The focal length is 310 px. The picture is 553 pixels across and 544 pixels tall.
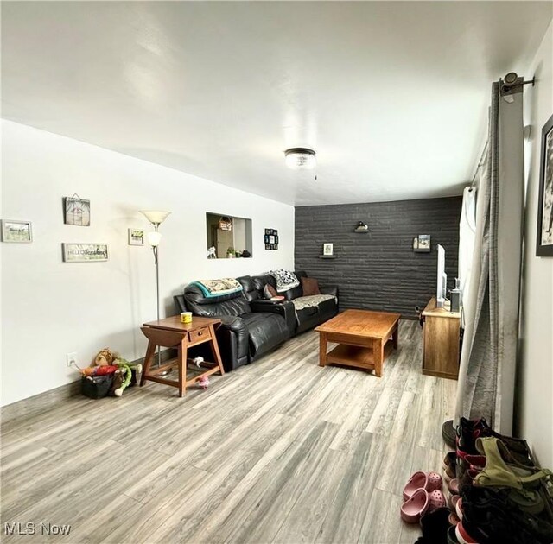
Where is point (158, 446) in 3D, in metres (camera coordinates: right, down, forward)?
(-0.78, 1.15, 2.05)

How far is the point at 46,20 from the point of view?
129cm

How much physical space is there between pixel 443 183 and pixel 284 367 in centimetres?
333

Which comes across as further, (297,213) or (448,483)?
(297,213)

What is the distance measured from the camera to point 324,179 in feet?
13.4

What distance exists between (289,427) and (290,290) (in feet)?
11.0

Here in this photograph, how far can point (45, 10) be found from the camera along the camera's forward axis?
1244mm

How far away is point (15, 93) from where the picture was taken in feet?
6.21

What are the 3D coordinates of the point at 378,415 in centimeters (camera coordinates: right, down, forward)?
(80, 113, 244)

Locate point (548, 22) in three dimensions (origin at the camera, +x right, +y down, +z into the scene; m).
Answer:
(1.14, -1.05, 1.30)

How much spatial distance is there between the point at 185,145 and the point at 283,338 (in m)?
2.56

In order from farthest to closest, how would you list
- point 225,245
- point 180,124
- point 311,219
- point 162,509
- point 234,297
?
point 311,219, point 225,245, point 234,297, point 180,124, point 162,509

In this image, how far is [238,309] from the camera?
4184 millimetres

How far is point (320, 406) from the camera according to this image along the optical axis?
2.60 meters

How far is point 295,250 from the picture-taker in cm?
675

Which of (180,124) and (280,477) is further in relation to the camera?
(180,124)

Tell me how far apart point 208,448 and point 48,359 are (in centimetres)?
158

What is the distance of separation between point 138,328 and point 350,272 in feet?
13.7

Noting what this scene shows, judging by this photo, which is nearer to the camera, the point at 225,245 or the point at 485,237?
the point at 485,237

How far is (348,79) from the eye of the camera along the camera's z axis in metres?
1.73

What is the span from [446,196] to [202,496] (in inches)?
217

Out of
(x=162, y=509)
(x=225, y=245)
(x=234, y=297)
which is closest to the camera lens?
(x=162, y=509)

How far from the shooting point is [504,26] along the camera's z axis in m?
1.33
